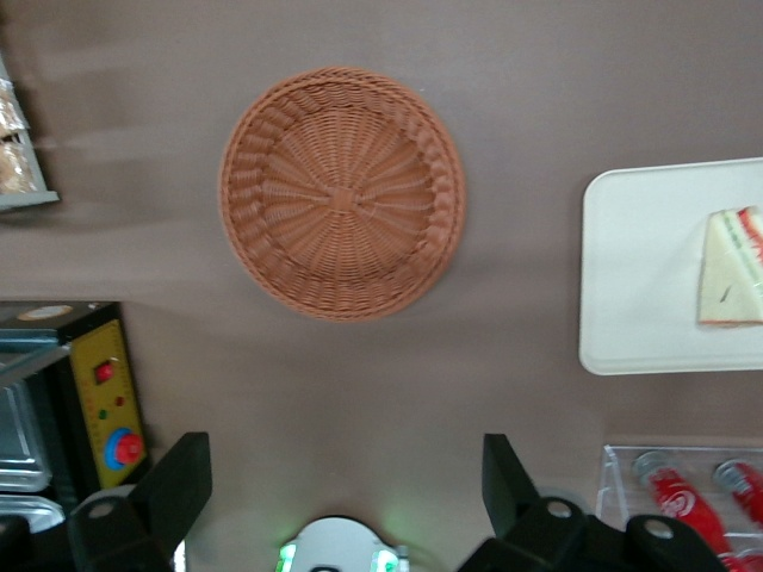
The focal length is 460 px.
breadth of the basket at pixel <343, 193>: 290 millimeters
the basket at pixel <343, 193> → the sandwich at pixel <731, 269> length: 487 millimeters
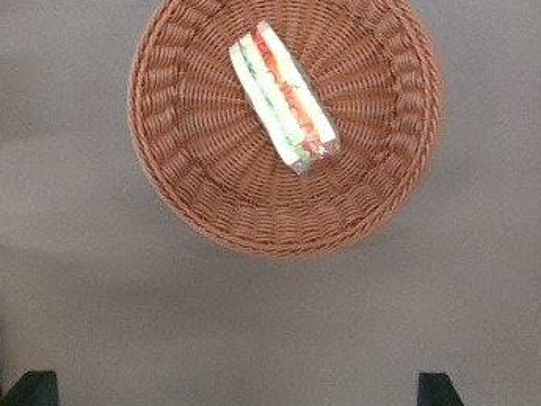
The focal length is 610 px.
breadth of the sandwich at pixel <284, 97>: 50 millimeters
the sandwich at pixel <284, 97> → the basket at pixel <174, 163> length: 148 millimeters
